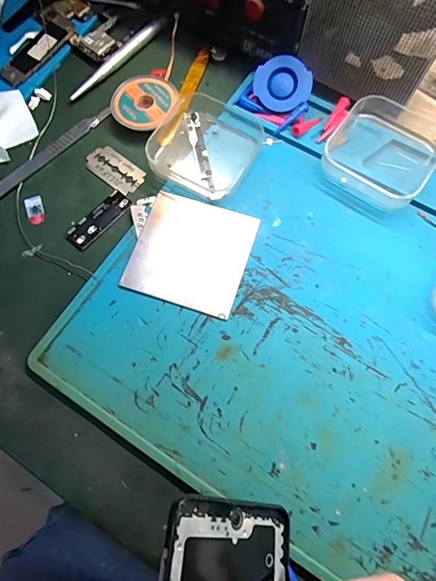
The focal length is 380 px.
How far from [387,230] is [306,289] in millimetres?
66

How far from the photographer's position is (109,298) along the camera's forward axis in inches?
8.81

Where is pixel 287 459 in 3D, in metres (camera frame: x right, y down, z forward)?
(0.036, 0.086, 0.195)

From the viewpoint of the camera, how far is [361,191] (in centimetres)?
24.2

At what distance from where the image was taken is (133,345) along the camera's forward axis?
0.214 metres

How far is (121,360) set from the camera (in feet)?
0.695

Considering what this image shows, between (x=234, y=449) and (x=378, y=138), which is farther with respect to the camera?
(x=378, y=138)

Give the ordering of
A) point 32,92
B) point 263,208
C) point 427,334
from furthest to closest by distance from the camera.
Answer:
point 32,92 → point 263,208 → point 427,334

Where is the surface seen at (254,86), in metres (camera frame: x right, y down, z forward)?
(0.024, -0.137, 0.257)

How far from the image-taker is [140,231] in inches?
9.34

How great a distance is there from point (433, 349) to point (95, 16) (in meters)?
0.333

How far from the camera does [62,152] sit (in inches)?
10.22

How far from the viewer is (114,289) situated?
225mm

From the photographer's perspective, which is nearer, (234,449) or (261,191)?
(234,449)

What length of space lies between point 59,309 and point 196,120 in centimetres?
15.3

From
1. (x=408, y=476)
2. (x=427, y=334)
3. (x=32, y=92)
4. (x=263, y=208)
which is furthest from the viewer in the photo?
(x=32, y=92)

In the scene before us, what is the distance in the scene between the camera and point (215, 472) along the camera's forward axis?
19.3 centimetres

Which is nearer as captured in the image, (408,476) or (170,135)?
(408,476)

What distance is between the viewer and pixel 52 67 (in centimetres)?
28.0

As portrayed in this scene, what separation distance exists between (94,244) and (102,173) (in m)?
0.052

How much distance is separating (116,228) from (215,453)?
0.475 ft

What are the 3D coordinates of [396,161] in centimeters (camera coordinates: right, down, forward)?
(11.5, -8.4, 24.7)

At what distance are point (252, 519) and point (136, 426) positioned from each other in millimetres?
72
